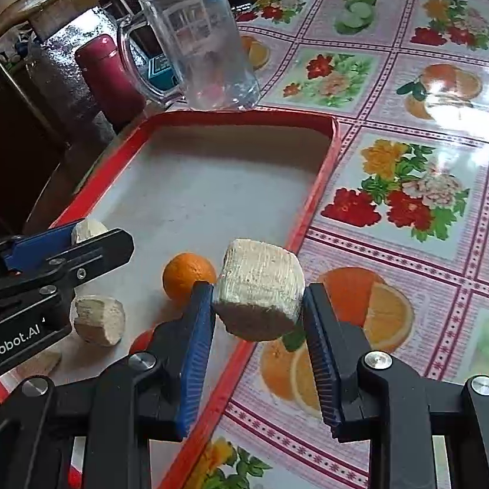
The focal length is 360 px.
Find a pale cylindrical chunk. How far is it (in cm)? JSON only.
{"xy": [261, 283], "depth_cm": 11.5}
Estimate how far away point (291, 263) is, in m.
0.12
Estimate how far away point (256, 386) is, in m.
0.18
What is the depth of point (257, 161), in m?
0.30
